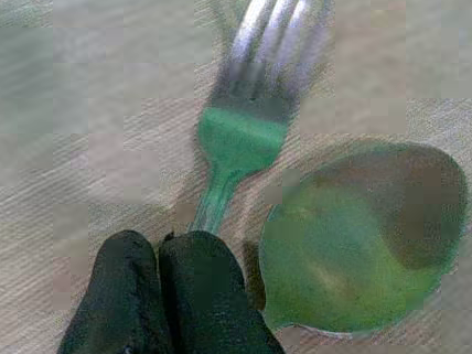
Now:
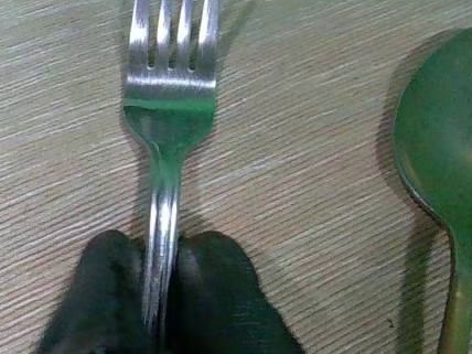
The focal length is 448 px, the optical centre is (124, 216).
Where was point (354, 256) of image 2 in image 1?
hidden
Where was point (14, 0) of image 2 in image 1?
out of view
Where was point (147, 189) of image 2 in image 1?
moved
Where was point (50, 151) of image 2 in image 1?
out of view
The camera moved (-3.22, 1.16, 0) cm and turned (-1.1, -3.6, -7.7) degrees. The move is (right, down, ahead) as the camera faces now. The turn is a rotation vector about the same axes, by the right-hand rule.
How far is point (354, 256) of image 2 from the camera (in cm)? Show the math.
Match in image 1: hidden, so can't triangulate
Depth by eye ≈ 10.3 cm
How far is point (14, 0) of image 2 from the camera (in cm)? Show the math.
Match in image 1: out of view, so can't triangulate
Depth by eye ≈ 13.5 cm
